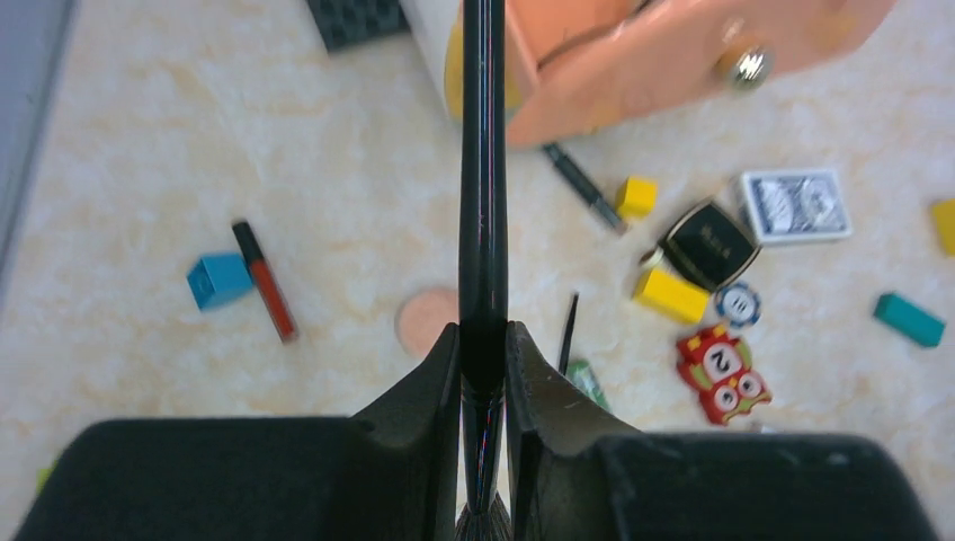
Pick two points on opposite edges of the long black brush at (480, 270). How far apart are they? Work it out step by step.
Real size ≈ 1.3 cm
Endpoints: (458, 270), (507, 270)
Size in the image = 507 - 458 = 49 px
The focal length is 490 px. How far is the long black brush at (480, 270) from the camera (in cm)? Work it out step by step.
Depth = focal length * real size / size in the image = 490 * 1.3 / 49 = 13.0 cm
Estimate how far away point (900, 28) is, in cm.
51.3
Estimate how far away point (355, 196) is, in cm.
40.6
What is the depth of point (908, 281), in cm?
43.2
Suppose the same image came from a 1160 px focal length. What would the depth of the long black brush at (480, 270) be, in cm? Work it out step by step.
Depth = focal length * real size / size in the image = 1160 * 1.3 / 49 = 30.8 cm
